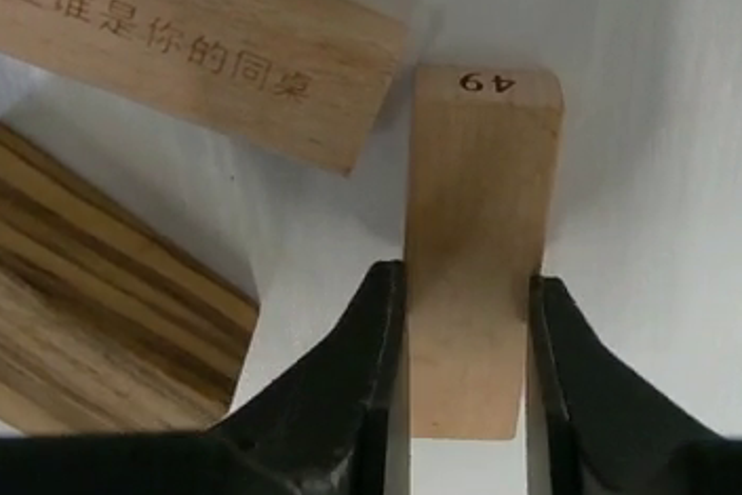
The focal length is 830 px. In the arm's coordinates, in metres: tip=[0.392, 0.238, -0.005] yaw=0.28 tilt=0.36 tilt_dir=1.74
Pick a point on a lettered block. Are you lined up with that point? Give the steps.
Lettered block: at (487, 125)
Going straight down, the gripper lands at: (465, 299)
Offset right in the picture ~ 0.003 m
Offset up in the picture ~ 0.037 m
Picture right, in the arm's axes = (cos(yaw), sin(yaw)) = (cos(0.28), sin(0.28)) = (0.961, 0.276)
Picture up, in the arm's axes = (-sin(yaw), cos(yaw)) = (-0.276, 0.961)
Move = offset right * picture right + offset up * picture up = 0.003 * (0.961, 0.276) + 0.037 * (-0.276, 0.961) = (-0.007, 0.036) m
Goal = tip + move = (0.392, 0.238) + (-0.007, 0.036) = (0.385, 0.274) m
Distance to move = sqrt((-0.007)**2 + 0.036**2) = 0.037 m
Lined up (within 0.02 m)? 0.037 >= 0.02, so no
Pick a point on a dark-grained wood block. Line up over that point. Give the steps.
Dark-grained wood block: at (13, 285)
Going straight down, the gripper lands at: (465, 299)
Offset right in the picture ~ -0.071 m
Offset up in the picture ~ 0.015 m
Picture right, in the arm's axes = (cos(yaw), sin(yaw)) = (cos(0.28), sin(0.28)) = (0.961, 0.276)
Picture up, in the arm's axes = (-sin(yaw), cos(yaw)) = (-0.276, 0.961)
Move = offset right * picture right + offset up * picture up = -0.071 * (0.961, 0.276) + 0.015 * (-0.276, 0.961) = (-0.072, -0.005) m
Goal = tip + move = (0.392, 0.238) + (-0.072, -0.005) = (0.320, 0.233) m
Distance to move = sqrt((-0.072)**2 + (-0.005)**2) = 0.072 m
Lined up already (within 0.02 m)? 0.072 >= 0.02, so no
